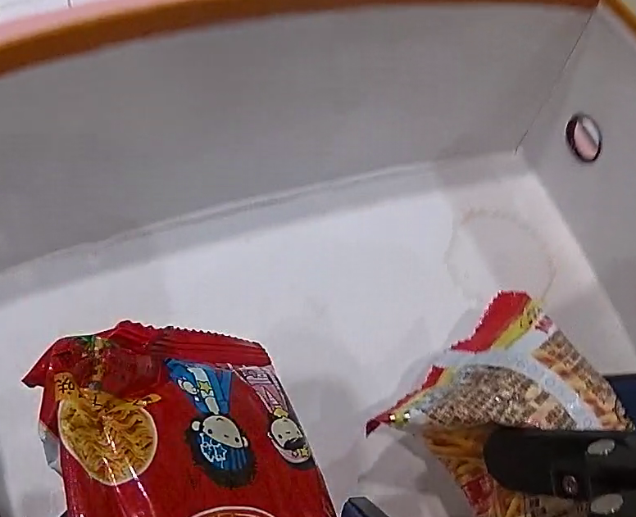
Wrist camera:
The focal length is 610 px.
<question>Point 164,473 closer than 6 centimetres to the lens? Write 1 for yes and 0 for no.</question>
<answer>0</answer>
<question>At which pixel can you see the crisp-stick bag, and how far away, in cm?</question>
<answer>499,409, 17 centimetres</answer>
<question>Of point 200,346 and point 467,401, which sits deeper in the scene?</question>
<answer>Point 467,401</answer>
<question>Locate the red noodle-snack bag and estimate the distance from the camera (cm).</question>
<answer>195,473, 12 centimetres</answer>
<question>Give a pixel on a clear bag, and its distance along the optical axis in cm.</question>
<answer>No clear bag visible</answer>
